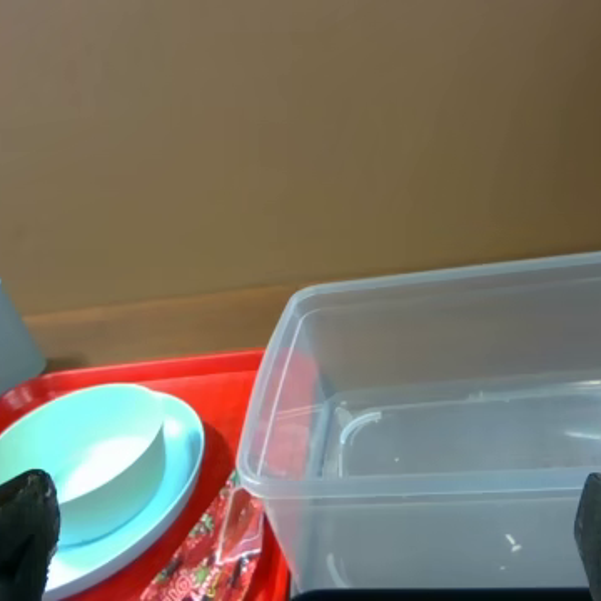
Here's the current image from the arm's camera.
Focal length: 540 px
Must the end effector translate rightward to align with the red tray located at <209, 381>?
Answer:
Nope
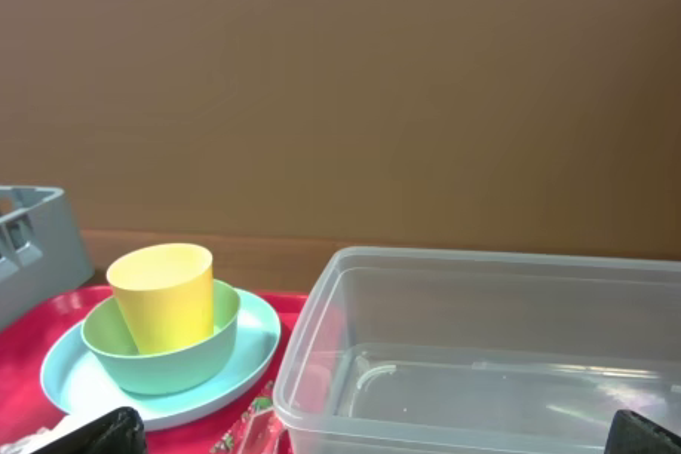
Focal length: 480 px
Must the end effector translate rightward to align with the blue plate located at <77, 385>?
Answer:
Nope
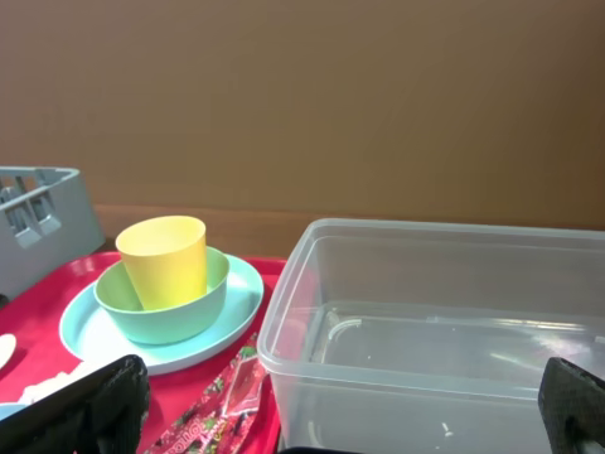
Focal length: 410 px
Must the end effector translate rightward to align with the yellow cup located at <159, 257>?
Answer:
Nope
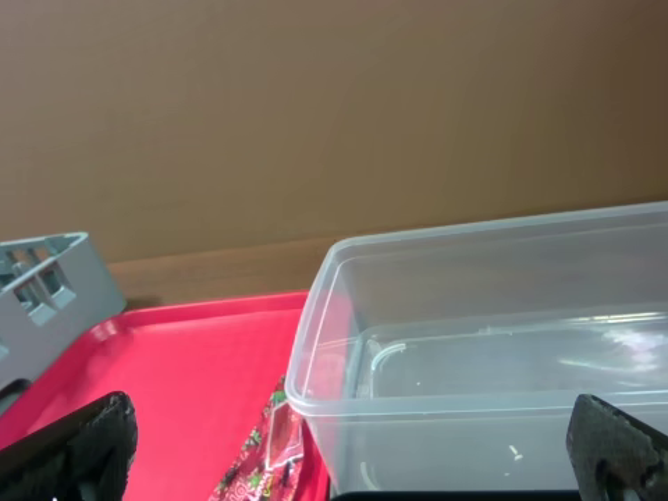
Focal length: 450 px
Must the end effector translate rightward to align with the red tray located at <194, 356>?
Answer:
Nope
